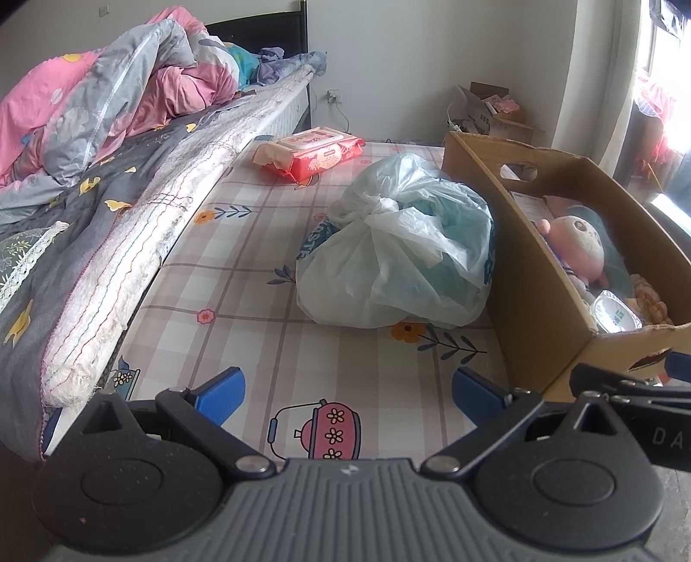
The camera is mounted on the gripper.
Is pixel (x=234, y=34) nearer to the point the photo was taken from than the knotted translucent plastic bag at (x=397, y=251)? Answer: Nope.
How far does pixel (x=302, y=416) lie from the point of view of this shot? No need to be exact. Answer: About 25 cm.
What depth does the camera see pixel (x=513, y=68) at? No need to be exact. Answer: About 147 cm.
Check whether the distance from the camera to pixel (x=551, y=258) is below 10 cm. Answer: Nope.
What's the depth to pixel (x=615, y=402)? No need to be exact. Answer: About 8 cm.
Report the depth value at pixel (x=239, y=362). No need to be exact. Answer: About 29 cm.
